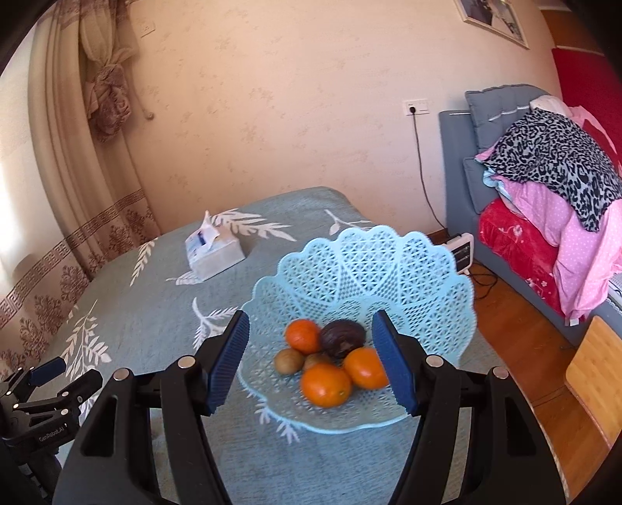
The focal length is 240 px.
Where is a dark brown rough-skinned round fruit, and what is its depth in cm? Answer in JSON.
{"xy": [342, 335], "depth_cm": 19.4}
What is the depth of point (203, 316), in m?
0.311
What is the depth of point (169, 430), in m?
0.042
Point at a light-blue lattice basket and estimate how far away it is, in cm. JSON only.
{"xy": [359, 274], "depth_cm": 27.4}
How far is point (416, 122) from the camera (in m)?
1.112
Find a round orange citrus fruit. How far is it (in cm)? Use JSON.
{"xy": [364, 367], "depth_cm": 16.6}
